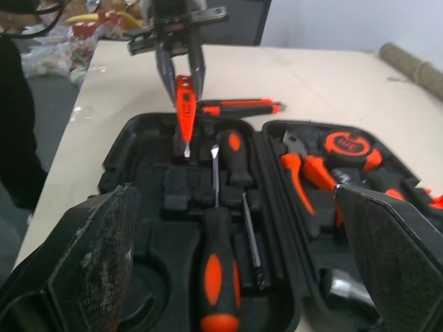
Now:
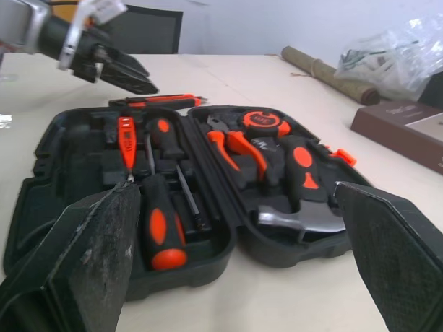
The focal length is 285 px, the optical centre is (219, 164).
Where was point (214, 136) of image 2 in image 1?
[289, 161]
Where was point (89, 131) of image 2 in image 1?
[159, 138]
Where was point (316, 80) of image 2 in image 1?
[421, 88]
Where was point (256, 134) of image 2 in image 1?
[339, 163]
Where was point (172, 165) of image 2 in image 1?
[238, 195]
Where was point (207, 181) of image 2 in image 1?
[275, 224]
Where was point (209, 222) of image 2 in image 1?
[271, 277]
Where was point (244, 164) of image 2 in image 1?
[320, 203]
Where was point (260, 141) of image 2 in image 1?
[343, 174]
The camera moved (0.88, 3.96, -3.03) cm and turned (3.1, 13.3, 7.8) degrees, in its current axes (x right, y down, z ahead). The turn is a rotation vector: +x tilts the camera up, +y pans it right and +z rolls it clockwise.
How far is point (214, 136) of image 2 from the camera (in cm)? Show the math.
In image 1: (289, 161)
Lens distortion: small
Corrected for the turn = (289, 161) rotated by (-3.1, -13.3, -7.8) degrees = (222, 172)
Parallax in y = 172 - 136 = 36 px
Pixels from centre = 172 - 164 = 8 px
Depth = (focal length * move down - pixels from centre * move ahead) / parallax = (285 * 3.96 - 8 * (-3.03)) / 36 = (1128.6 - (-24.24)) / 36 = 1152.84 / 36 = 32.0 cm
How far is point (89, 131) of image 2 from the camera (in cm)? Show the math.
In image 1: (159, 138)
Lens distortion: small
Corrected for the turn = (159, 138) rotated by (-3.1, -13.3, -7.8) degrees = (83, 166)
Parallax in y = 166 - 131 = 35 px
Pixels from centre = 166 - 164 = 2 px
Depth = (focal length * move down - pixels from centre * move ahead) / parallax = (285 * 3.96 - 2 * (-3.03)) / 35 = (1128.6 - (-6.06)) / 35 = 1134.66 / 35 = 32.4 cm
